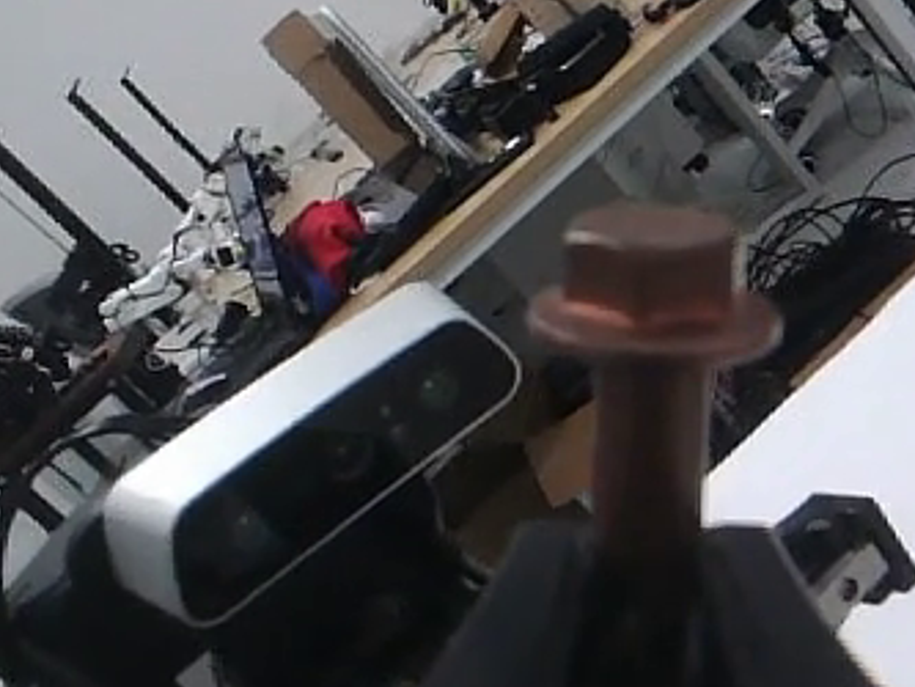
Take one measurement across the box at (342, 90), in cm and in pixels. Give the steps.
True span ≈ 27.4 cm
Endpoints: (278, 22), (403, 154)
Span in pixels = √((403 - 278)² + (154 - 22)²) = 182 px
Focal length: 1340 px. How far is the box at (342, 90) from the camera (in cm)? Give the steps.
Depth = focal length × true span / span in pixels = 1340 × 27.4 / 182 = 201.7 cm
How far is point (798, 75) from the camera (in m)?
3.42
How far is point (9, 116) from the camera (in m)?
3.69
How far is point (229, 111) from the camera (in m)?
3.79
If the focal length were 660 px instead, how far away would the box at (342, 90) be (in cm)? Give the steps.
Depth = focal length × true span / span in pixels = 660 × 27.4 / 182 = 99.4 cm
